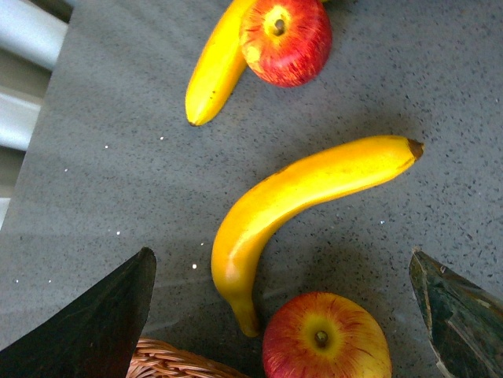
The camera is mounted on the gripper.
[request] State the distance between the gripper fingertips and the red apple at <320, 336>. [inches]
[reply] approx. 4 in
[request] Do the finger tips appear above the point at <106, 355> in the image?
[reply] yes
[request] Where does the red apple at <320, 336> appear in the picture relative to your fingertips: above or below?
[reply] below
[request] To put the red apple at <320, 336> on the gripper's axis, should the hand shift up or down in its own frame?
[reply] down
